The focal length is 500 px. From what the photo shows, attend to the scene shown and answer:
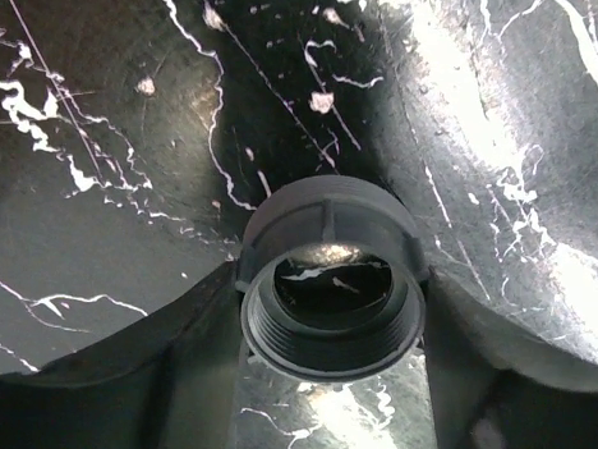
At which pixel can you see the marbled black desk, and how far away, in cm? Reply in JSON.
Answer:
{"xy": [542, 90], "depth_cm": 13.6}

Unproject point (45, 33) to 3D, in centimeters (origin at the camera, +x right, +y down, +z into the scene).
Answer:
(-6.7, -5.0, 13.4)

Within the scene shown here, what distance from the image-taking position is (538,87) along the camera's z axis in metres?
0.136

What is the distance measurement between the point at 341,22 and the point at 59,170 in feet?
0.308

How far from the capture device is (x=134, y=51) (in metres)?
0.136

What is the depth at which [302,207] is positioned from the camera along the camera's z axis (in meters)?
0.136

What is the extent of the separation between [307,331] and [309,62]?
0.081 meters

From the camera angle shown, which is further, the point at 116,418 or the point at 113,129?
the point at 113,129

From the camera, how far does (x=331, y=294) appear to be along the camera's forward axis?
0.172 meters

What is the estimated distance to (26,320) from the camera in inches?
7.19

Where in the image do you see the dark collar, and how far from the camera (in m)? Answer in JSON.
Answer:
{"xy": [326, 219], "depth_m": 0.129}

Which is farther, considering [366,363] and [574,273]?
[574,273]

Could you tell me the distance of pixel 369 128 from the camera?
0.472ft

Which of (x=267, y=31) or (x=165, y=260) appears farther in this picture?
(x=165, y=260)

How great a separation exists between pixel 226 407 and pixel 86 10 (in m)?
0.107

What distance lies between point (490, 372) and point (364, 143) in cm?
8.3

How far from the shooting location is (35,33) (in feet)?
0.441

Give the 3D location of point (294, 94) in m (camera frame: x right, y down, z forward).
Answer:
(-0.001, -0.037, 0.140)

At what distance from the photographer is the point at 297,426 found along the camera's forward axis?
20.8 centimetres
